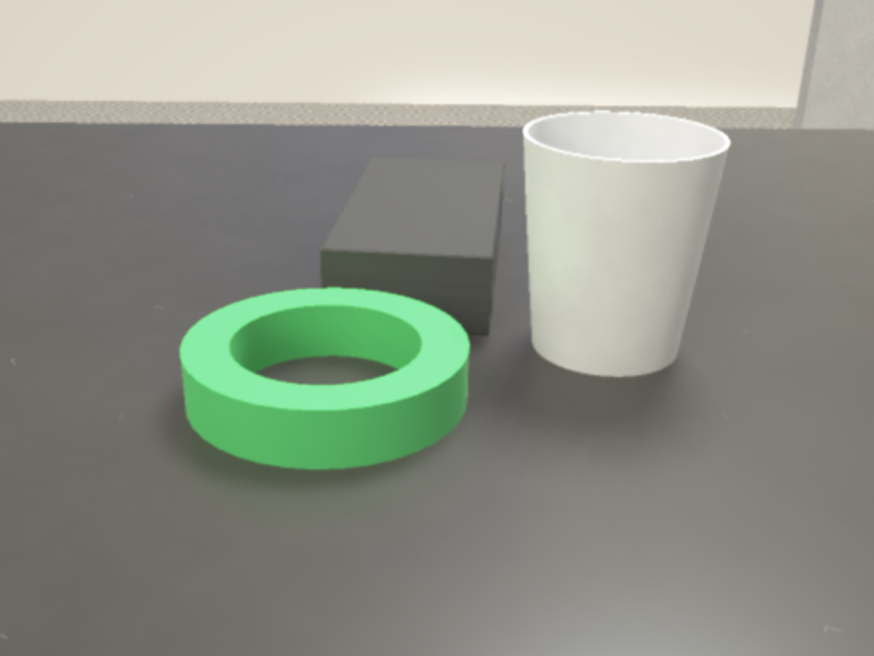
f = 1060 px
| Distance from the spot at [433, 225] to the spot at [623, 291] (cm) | 11.4 centimetres |
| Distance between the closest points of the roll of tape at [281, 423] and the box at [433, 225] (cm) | 1.1 centimetres |
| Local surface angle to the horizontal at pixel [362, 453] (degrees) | 90° |
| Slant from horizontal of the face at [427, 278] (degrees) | 90° |
